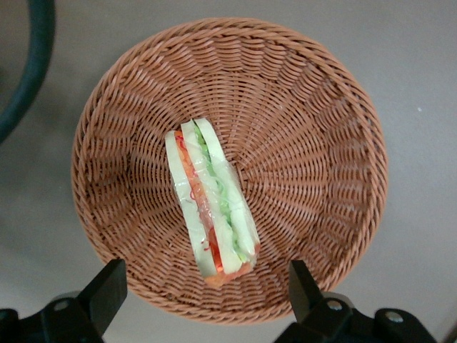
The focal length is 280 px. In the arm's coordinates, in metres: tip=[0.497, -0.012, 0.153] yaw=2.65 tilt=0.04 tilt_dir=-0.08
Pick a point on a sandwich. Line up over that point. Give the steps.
Sandwich: pixel (210, 204)
Where the gripper would land: (215, 237)
Offset right in the image ≈ -0.005 m
Offset up in the image ≈ 0.019 m
Image right, in the arm's axes = (cos(yaw), sin(yaw)) = (cos(2.65), sin(2.65)) = (-0.882, 0.472)
Image up, in the arm's axes = (-sin(yaw), cos(yaw)) = (-0.472, -0.882)
Move = offset right * image right + offset up * image up = -0.005 * (-0.882, 0.472) + 0.019 * (-0.472, -0.882) = (-0.005, -0.019) m
Goal = tip + move = (0.497, -0.012) + (-0.005, -0.019) = (0.492, -0.031) m
Length of the move = sqrt((-0.005)^2 + (-0.019)^2) = 0.01965 m
Already lined up (within 0.02 m)? 0.01965 < 0.02, so yes
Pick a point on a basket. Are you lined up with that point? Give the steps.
Basket: pixel (308, 143)
Where the gripper would land: (215, 237)
Offset right in the image ≈ 0.089 m
Offset up in the image ≈ 0.061 m
Image right, in the arm's axes = (cos(yaw), sin(yaw)) = (cos(2.65), sin(2.65)) = (-0.882, 0.472)
Image up, in the arm's axes = (-sin(yaw), cos(yaw)) = (-0.472, -0.882)
Move = offset right * image right + offset up * image up = 0.089 * (-0.882, 0.472) + 0.061 * (-0.472, -0.882) = (-0.107, -0.012) m
Goal = tip + move = (0.497, -0.012) + (-0.107, -0.012) = (0.390, -0.024) m
Length of the move = sqrt((-0.107)^2 + (-0.012)^2) = 0.108 m
Lined up (within 0.02 m)? 0.108 >= 0.02, so no
